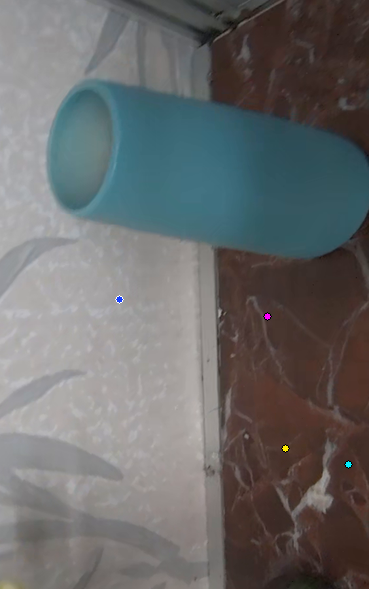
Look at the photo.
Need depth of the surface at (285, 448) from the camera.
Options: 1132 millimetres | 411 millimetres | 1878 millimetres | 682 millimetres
411 millimetres
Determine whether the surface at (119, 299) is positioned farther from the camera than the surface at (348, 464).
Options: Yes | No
Yes
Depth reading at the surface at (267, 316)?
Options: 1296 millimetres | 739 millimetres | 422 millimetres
422 millimetres
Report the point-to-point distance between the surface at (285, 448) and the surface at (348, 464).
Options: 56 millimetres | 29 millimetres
56 millimetres
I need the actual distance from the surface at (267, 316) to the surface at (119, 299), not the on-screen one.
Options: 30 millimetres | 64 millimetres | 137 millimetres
137 millimetres
